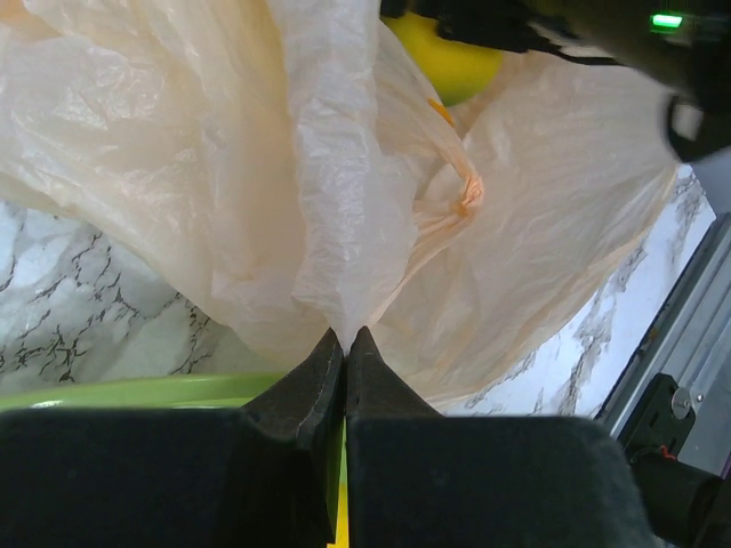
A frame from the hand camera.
Prompt: Quick one: depth of point (509, 297) in cm?
Response: 29.5 centimetres or so.

Prompt: Could you check which is nearer to the camera, point (387, 328) or point (368, 300)?
Response: Point (368, 300).

Prompt: Which is further into the scene, point (128, 340) or point (633, 420)?
Response: I think point (633, 420).

Prompt: Quick one: depth of point (561, 370) in cm?
Response: That's 35.4 centimetres.

Prompt: what is distance of point (465, 272) to the camera
(in cm)
Response: Roughly 28.4 centimetres.

